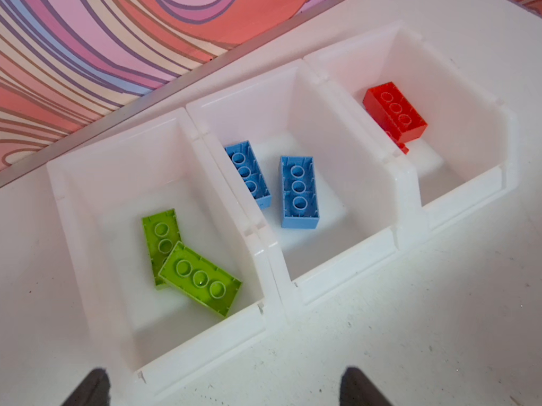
Viewing this photo the right way up, on which side of the blue brick seen at (301, 214) does the red lego seen at (386, 102) appear: left or right?
A. left
B. right
Answer: B. right
Which is horizontally closer to the right edge of the image, the red lego seen at (386, 102) or the blue brick seen at (301, 214)?
A. the blue brick
B. the red lego
Answer: B. the red lego
Say someone nudges the lime green lego seen at (188, 270) straight toward the middle of the picture. Would it slide right or left?
A. left
B. right
Answer: B. right
Which vertical line of a 3x3 composition grid lies closer to the lime green lego seen at (188, 270): left or right?
A. left
B. right
Answer: A. left
